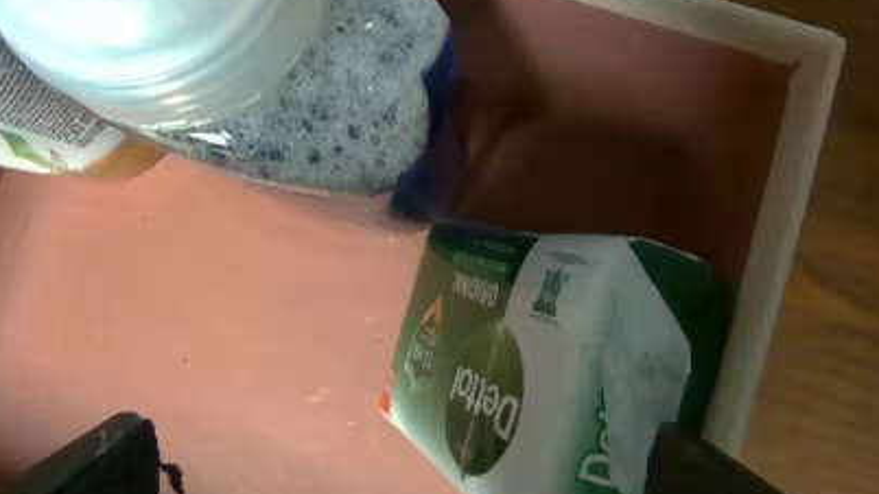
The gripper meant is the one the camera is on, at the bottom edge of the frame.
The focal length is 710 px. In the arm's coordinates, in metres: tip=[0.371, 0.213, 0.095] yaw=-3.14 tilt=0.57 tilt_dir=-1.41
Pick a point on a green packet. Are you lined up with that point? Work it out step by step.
Green packet: at (563, 331)
Going straight down, the gripper lands at: (419, 420)
Gap right in the image ≈ 0.026 m
Gap up in the image ≈ 0.019 m
Image right, in the arm's axes = (cos(yaw), sin(yaw)) = (cos(-3.14), sin(-3.14)) = (-1.000, -0.002)
Image up, in the arm's axes = (-sin(yaw), cos(yaw)) = (0.002, -1.000)
Move = gap right × image right + gap up × image up = 0.026 × (-1.000, -0.002) + 0.019 × (0.002, -1.000) = (-0.026, -0.019) m
Goal = tip + move = (0.371, 0.213) + (-0.026, -0.019) = (0.345, 0.194) m
Distance to move = √((-0.026)² + (-0.019)²) = 0.032 m
Lined up (within 0.02 m)? 0.032 ≥ 0.02, so no
